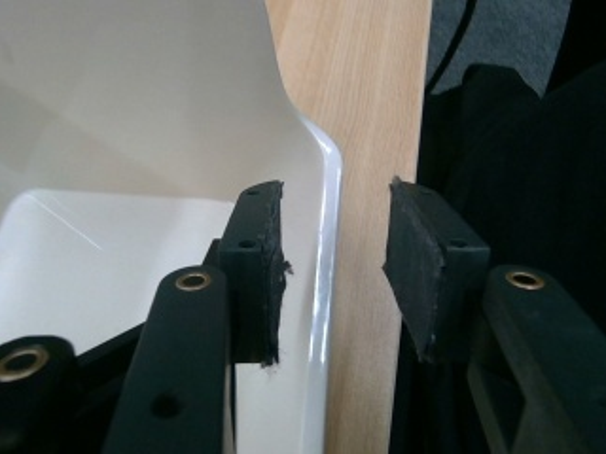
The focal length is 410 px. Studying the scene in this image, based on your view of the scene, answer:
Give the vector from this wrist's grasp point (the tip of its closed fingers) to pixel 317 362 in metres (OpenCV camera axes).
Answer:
(-0.006, 0.049, 0.044)

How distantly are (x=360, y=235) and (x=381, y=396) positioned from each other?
0.218ft

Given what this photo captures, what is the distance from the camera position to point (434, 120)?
274mm

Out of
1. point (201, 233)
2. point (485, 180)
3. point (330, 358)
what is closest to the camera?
point (330, 358)

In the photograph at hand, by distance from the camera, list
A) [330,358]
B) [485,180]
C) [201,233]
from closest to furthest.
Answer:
[330,358] < [201,233] < [485,180]

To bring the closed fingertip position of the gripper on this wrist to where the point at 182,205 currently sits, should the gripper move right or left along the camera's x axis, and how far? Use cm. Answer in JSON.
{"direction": "left", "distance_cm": 6.8}

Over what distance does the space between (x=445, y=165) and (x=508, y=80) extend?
8.5cm

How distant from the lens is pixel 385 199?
18.8 cm

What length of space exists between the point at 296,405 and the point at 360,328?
3.9cm

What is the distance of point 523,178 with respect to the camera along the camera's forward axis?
192 millimetres

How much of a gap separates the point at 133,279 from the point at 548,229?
0.599 ft

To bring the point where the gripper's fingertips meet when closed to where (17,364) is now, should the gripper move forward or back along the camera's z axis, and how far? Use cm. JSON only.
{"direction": "back", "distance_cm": 5.2}

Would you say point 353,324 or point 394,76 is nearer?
point 353,324

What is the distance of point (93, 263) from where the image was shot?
186 mm

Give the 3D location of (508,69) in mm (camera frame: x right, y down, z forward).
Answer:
(144, -111, 285)

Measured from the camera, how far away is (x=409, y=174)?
19.2 centimetres

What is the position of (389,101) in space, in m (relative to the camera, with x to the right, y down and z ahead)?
(0.044, -0.064, 0.209)

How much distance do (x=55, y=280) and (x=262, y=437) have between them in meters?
0.11

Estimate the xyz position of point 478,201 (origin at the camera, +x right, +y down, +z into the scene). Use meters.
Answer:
(0.089, -0.013, 0.206)

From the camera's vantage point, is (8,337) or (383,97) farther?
(383,97)

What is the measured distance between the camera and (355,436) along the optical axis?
15.1 cm

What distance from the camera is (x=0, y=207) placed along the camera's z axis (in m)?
0.19

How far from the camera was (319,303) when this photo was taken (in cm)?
16.0

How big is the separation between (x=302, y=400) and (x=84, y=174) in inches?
5.48

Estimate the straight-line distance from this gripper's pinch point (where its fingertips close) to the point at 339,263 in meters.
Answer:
0.07

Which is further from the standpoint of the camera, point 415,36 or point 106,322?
point 415,36

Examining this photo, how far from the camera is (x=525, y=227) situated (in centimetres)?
18.2
